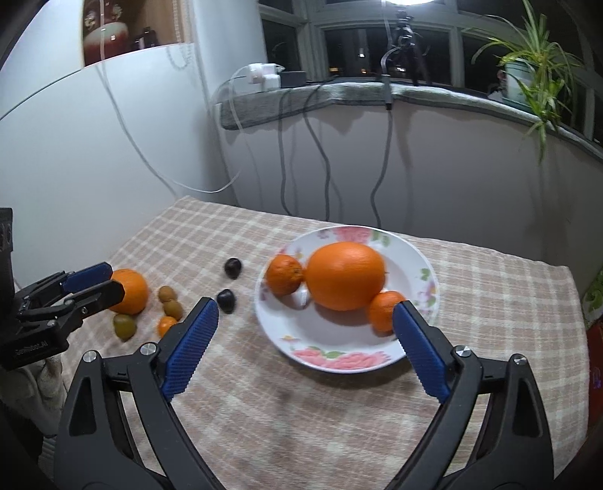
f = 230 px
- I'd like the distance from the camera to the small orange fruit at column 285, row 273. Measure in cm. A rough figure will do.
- 21 cm
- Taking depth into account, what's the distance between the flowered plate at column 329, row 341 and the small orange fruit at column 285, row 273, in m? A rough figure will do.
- 0.08 m
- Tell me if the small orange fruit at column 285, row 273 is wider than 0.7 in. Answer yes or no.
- yes
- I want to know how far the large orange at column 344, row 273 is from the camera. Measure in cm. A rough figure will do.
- 19 cm
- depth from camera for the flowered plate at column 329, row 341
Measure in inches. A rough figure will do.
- 8 in
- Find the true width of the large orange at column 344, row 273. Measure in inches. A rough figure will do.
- 3 in
